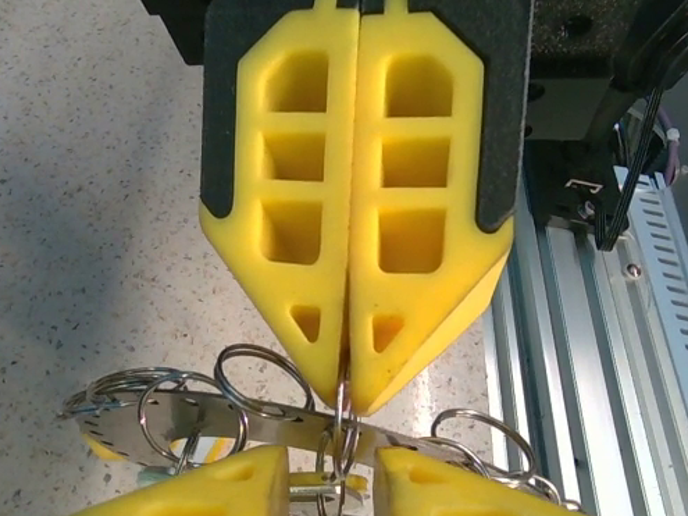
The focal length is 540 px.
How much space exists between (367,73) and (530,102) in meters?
0.06

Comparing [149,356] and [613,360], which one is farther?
[613,360]

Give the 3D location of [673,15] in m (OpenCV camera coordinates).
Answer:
(0.182, -0.134, 0.308)

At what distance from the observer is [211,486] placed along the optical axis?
73 mm

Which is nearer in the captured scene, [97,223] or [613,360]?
[97,223]

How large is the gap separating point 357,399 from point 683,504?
0.975 ft

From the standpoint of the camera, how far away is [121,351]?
266 millimetres

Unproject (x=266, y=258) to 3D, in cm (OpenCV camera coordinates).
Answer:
(-1.3, 0.0, 8.7)

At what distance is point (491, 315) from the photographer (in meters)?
0.33

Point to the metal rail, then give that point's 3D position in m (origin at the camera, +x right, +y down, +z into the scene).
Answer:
[602, 363], at (0.156, 0.064, 0.330)

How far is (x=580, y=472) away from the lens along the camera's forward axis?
29.0 centimetres

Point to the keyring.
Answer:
[243, 398]

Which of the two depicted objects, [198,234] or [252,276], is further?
[198,234]

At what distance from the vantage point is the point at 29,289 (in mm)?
272

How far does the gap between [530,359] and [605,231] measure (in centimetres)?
11.5

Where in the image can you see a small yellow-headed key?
[309, 480]

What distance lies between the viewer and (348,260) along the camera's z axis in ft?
0.28

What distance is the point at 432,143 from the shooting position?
0.275ft

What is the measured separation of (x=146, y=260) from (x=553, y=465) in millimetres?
247

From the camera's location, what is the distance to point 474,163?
3.23 inches
